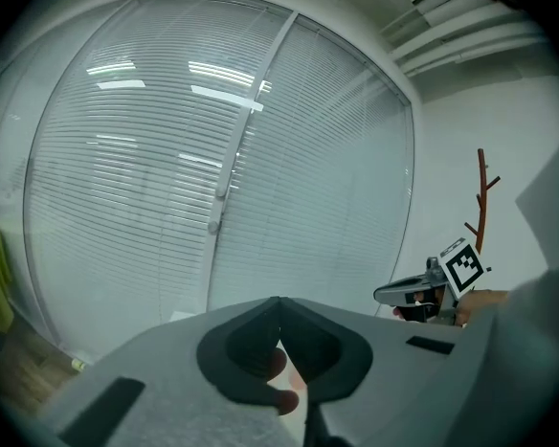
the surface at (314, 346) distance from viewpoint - 2.6 in.
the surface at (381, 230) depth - 28.5 in.
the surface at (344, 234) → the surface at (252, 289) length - 17.9 in.
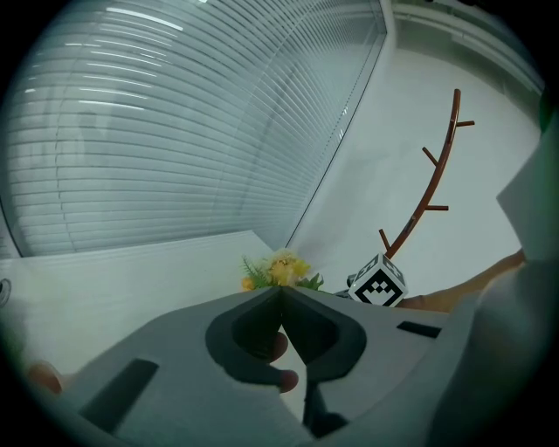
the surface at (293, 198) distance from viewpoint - 24.7 in.
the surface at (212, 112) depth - 8.0 in.
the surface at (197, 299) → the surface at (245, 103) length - 16.6 in.
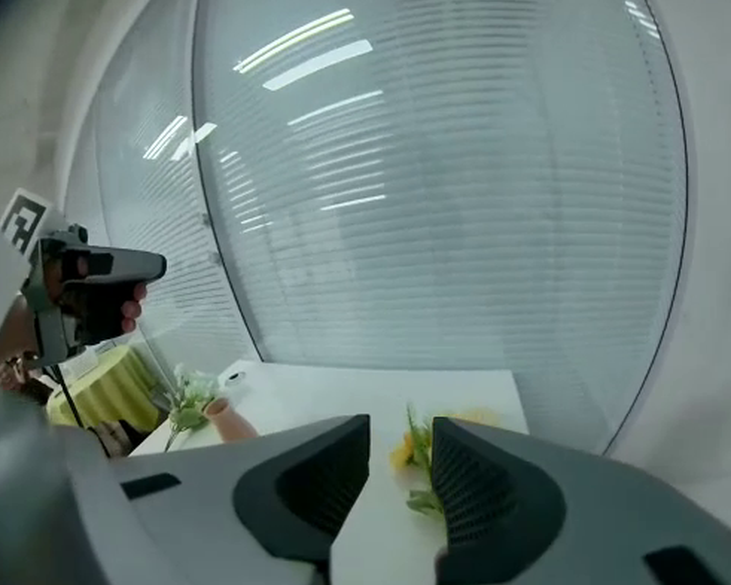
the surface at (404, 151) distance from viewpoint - 14.2 in.
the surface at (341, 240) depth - 18.0 in.
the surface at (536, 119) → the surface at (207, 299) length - 37.2 in.
